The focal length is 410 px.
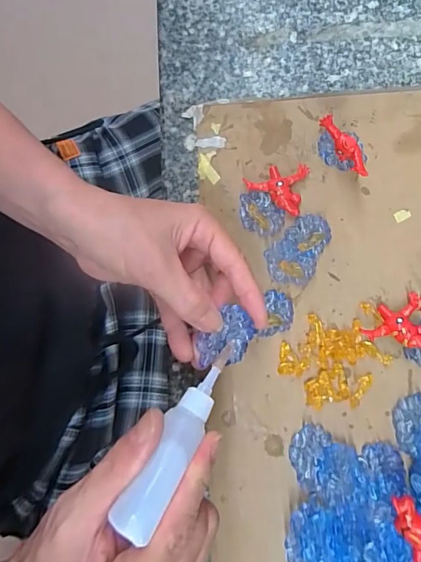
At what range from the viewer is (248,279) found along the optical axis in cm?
26.7

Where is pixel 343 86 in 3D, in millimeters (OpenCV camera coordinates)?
(114, -167, 304)

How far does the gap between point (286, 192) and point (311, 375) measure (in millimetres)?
131

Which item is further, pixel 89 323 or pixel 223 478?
pixel 89 323

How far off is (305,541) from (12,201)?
0.943 ft

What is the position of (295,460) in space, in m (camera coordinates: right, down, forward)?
(0.065, 0.112, 0.320)

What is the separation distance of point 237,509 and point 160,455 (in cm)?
12.7

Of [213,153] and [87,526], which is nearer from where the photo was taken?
[87,526]

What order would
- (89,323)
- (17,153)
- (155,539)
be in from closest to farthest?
1. (155,539)
2. (17,153)
3. (89,323)

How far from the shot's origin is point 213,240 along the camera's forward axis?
26.8cm

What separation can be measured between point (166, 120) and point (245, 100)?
0.228 ft

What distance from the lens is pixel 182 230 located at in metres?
0.265

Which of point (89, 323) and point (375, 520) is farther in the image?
point (89, 323)

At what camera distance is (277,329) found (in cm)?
31.7

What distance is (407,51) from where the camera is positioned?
0.291m

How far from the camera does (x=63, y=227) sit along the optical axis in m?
0.267

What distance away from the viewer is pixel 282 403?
32.3 cm

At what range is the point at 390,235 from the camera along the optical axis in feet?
0.983

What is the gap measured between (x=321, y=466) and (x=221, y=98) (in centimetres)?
28.1

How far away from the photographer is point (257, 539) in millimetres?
331

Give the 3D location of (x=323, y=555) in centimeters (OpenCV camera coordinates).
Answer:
(7.8, 16.0, 30.9)

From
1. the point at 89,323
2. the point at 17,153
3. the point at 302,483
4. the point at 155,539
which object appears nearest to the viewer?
the point at 155,539

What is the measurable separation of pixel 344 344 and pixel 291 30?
26.0cm
